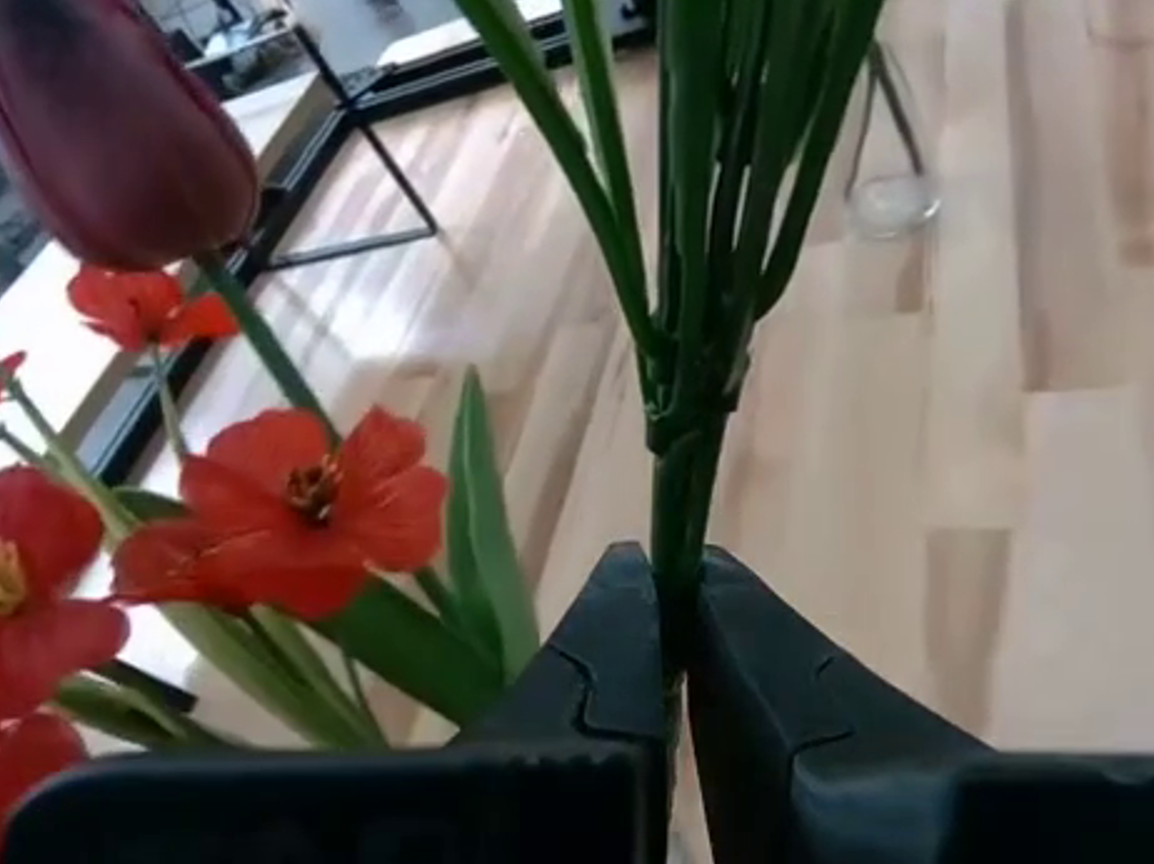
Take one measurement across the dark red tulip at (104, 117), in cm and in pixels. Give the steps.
Actual span ≈ 3.1 cm
Endpoints: (12, 179), (180, 67)
Span in the image = √((180 - 12)² + (179 - 67)²) = 202 px
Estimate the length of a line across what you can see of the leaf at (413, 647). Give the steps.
Actual span ≈ 1.4 cm
Endpoints: (390, 681), (435, 618)
Span in the image = √((435 - 390)² + (681 - 618)²) = 77 px
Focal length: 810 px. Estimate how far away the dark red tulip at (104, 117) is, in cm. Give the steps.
Depth = focal length · actual span / span in the image = 810 · 3.1 / 202 = 12.4 cm
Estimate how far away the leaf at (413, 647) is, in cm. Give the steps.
Depth = focal length · actual span / span in the image = 810 · 1.4 / 77 = 14.7 cm
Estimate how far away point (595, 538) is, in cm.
40.7
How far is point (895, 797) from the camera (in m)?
0.044
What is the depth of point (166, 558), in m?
0.110
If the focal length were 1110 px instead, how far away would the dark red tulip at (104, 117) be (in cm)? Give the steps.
Depth = focal length · actual span / span in the image = 1110 · 3.1 / 202 = 17.0 cm
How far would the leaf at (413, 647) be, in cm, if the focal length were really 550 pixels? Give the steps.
Depth = focal length · actual span / span in the image = 550 · 1.4 / 77 = 10.0 cm
